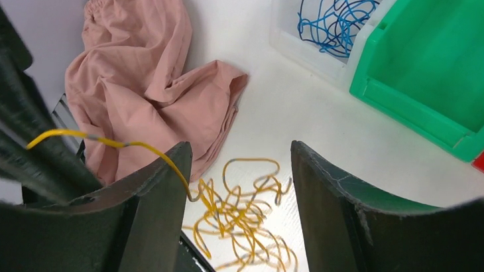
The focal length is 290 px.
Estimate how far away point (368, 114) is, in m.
0.315
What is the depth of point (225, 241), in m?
0.357
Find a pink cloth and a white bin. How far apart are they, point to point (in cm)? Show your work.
Pink cloth: at (135, 102), depth ≈ 43.4 cm
White bin: at (334, 69), depth ≈ 30.3 cm
Gap in the image plane ≈ 26.1 cm
Depth gap = 43.4 - 30.3 = 13.1 cm
Distance = sqrt(gap in the image plane^2 + depth gap^2) = sqrt(26.1^2 + 13.1^2) = 29.2 cm
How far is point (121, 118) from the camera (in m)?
0.448
